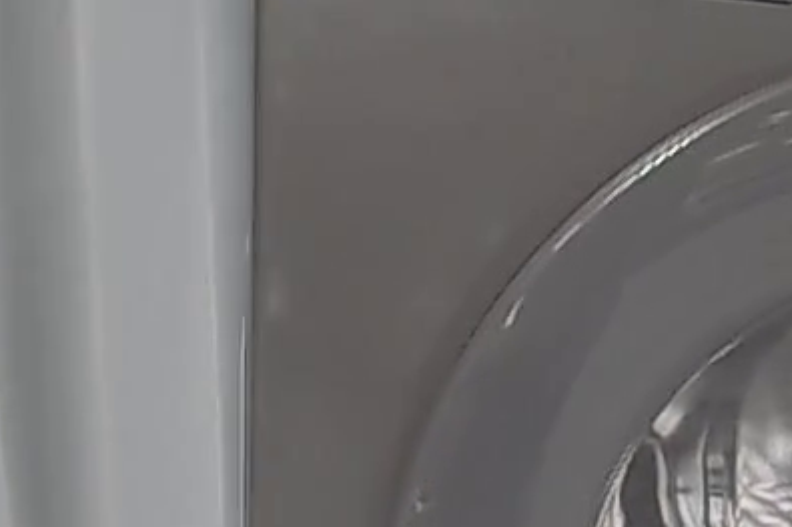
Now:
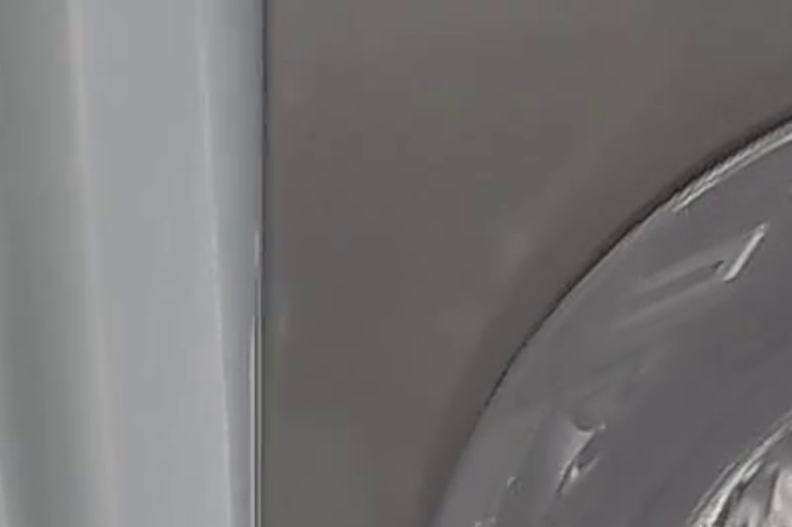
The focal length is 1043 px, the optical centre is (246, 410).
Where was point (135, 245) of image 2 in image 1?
[134, 238]
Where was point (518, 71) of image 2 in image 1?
[481, 72]
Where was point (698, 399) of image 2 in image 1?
[644, 366]
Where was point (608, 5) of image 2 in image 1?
[562, 13]
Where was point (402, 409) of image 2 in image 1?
[377, 375]
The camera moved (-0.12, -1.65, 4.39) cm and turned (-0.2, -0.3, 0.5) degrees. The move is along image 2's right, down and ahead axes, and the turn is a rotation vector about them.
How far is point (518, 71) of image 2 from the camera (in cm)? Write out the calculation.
In image 1: (481, 72)
Lens distortion: too large to triangulate
Depth ~ 34.4 cm
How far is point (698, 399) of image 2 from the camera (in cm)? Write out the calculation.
In image 1: (644, 366)
Lens distortion: too large to triangulate
Depth ~ 35.9 cm
